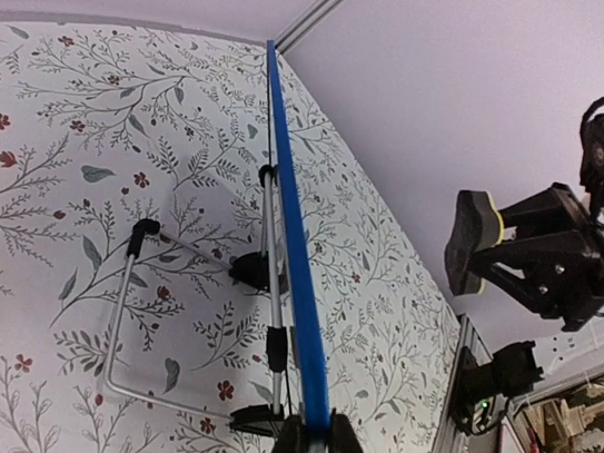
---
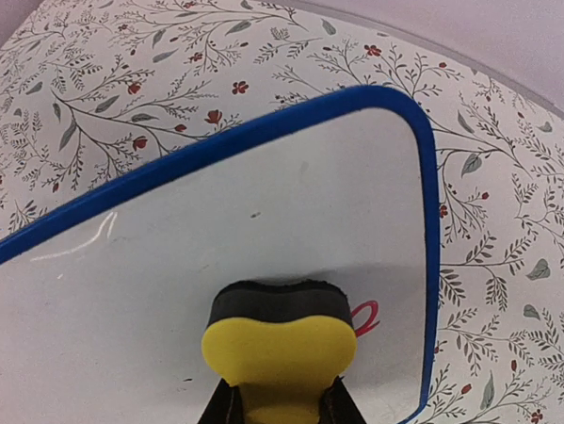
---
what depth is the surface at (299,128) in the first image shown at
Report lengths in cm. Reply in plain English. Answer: Somewhere near 62.6 centimeters.
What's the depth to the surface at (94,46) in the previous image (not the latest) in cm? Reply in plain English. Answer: 35.8 centimeters.
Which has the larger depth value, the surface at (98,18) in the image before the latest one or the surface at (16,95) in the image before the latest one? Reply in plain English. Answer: The surface at (98,18) in the image before the latest one, I'd say.
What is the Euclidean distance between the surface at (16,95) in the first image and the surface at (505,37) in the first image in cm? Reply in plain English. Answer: Around 75.4 centimeters.
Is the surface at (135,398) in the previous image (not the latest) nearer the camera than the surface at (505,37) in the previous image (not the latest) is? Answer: Yes
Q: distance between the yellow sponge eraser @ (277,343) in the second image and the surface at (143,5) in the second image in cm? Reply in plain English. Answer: Just about 46.1 centimeters.
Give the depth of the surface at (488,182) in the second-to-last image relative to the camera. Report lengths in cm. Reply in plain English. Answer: Depth: 67.8 centimeters.
